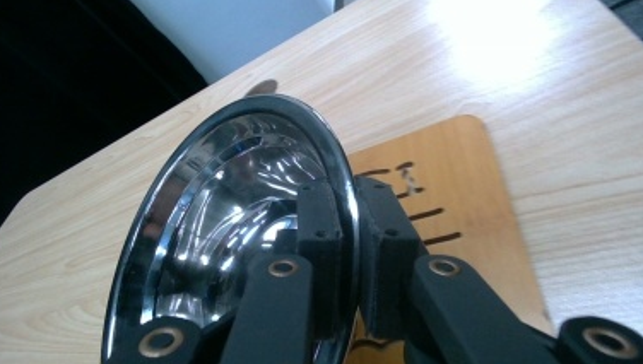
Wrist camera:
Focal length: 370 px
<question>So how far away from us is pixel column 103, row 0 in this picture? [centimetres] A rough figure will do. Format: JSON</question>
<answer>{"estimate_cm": 137}</answer>
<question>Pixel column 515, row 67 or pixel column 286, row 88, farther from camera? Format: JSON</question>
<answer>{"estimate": "pixel column 286, row 88"}</answer>
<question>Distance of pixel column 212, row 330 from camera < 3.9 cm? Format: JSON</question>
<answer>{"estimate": false}</answer>
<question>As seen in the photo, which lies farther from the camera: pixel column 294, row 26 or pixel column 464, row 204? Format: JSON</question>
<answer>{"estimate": "pixel column 294, row 26"}</answer>
